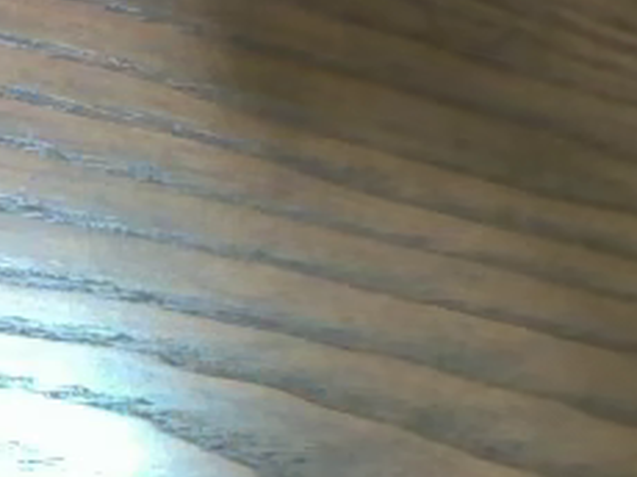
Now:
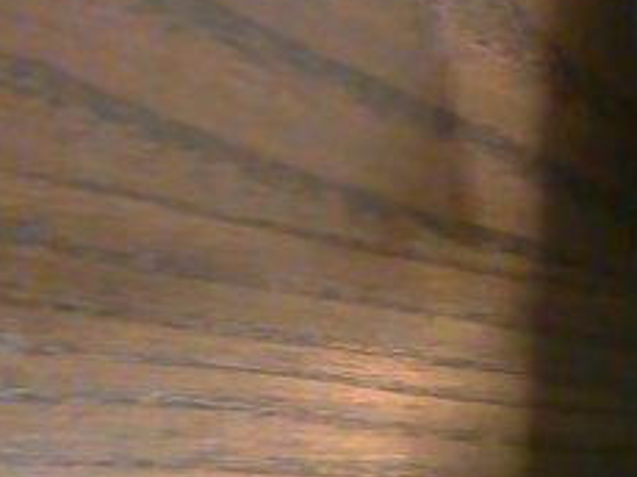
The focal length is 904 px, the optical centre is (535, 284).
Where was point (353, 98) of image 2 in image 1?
out of view
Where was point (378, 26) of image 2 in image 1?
out of view
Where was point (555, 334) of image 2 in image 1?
out of view
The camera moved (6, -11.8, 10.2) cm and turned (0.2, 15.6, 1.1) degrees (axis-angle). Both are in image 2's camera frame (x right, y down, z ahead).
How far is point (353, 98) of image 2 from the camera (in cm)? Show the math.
Same point in image 1: out of view, so can't triangulate
Estimated depth ≈ 11.6 cm
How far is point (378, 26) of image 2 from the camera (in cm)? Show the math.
Same point in image 1: out of view, so can't triangulate
Estimated depth ≈ 11.6 cm
